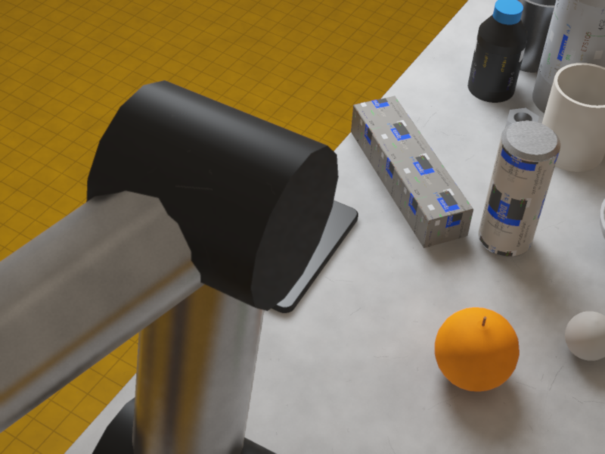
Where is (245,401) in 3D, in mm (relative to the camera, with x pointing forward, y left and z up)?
(592, 33, -101)

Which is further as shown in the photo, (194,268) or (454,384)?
(454,384)

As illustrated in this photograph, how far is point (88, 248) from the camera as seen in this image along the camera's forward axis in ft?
1.57

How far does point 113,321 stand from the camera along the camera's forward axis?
1.593 feet

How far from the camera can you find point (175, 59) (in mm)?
2700

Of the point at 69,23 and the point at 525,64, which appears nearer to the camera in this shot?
the point at 525,64

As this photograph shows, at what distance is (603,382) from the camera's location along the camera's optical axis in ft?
2.94

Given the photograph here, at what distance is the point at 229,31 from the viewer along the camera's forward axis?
2793 millimetres

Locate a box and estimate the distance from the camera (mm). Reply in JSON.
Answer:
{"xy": [411, 172], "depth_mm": 1013}

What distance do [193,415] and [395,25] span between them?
7.826 ft

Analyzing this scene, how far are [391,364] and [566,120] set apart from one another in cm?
32.8

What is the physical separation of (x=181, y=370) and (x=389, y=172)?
51.8cm

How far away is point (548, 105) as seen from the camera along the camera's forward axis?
41.80 inches

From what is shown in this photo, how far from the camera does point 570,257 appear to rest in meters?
1.00

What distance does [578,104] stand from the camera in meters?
1.02

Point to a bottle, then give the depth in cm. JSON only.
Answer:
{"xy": [498, 53], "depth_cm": 110.4}

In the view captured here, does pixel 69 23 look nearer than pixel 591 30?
No

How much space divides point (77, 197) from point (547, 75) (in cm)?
145.6

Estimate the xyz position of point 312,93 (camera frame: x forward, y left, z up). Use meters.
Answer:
(2.625, -0.026, 0.342)
